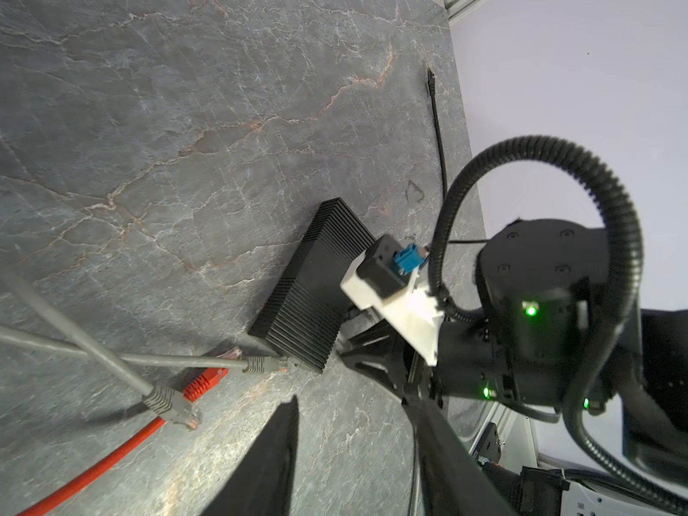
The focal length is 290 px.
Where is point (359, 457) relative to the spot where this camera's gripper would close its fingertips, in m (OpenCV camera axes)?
(0.015, 0.151, 0.220)

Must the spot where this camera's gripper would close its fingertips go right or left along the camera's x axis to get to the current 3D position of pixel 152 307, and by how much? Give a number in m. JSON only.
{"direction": "left", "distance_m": 0.130}

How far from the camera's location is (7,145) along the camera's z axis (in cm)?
15.9

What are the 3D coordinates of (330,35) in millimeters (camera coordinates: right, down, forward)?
(-14, -233, 324)

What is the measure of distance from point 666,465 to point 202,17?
1.314ft

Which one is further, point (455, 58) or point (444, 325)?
point (455, 58)

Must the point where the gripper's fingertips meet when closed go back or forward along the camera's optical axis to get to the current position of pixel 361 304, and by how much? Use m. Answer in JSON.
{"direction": "forward", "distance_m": 0.125}

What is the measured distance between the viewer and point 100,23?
0.617 ft

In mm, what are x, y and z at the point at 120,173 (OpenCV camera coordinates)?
(-143, -51, 191)

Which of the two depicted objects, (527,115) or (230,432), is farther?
(527,115)

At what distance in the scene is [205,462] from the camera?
21.5 cm

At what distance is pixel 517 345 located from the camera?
169mm

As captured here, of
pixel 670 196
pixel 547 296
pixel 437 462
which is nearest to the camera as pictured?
pixel 437 462

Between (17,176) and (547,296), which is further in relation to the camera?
(17,176)

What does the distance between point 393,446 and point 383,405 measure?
0.172 feet

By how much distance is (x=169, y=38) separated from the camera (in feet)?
0.702

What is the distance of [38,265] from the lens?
0.540 ft

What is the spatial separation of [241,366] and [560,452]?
0.864 meters

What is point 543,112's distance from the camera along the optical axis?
0.527 metres

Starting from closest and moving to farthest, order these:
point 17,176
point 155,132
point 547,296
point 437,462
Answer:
point 437,462 < point 547,296 < point 17,176 < point 155,132

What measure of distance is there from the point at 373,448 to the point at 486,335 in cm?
20.1

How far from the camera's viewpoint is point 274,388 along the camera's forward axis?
25.5cm

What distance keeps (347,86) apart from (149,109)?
212 millimetres

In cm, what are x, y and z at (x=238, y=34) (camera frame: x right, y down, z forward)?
(-9.0, -17.9, 24.9)

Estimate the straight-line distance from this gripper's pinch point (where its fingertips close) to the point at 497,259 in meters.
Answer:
0.123

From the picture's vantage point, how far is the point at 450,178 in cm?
49.9

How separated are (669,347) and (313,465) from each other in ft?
0.904
